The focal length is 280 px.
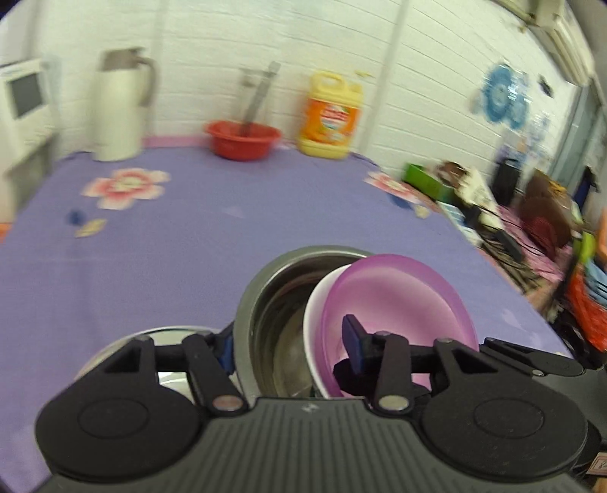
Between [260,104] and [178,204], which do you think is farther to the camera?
[260,104]

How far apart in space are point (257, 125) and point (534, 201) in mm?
1320

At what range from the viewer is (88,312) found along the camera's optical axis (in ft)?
0.705

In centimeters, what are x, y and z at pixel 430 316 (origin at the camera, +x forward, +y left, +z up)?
(15.9, -7.1, -3.9)

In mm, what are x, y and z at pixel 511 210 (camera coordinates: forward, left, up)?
(1252, -1074, 225)

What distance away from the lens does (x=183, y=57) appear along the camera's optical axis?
0.526m

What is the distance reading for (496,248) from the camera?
2.482ft

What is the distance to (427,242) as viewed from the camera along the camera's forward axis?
0.489 m

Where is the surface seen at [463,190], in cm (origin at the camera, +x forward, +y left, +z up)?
(90.7, -54.3, 22.3)

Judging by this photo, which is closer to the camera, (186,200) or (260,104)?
(186,200)

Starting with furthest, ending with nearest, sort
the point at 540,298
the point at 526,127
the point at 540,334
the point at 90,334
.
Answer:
1. the point at 526,127
2. the point at 540,298
3. the point at 540,334
4. the point at 90,334

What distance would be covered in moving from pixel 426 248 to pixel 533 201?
111.6 centimetres

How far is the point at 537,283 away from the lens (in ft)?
2.224

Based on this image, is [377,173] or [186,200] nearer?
[186,200]

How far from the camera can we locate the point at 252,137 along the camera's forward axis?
0.556m

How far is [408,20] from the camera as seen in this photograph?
2.097 ft

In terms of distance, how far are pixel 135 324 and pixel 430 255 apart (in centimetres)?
44.2

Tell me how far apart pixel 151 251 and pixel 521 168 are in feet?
6.232

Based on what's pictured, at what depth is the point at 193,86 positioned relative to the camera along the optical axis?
0.587 meters

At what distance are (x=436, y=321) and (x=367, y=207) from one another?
16.20 inches

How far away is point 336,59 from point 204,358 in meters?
0.845

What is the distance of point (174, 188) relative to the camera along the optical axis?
444 millimetres

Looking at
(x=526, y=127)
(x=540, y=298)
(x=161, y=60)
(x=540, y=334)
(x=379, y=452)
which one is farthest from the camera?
(x=526, y=127)
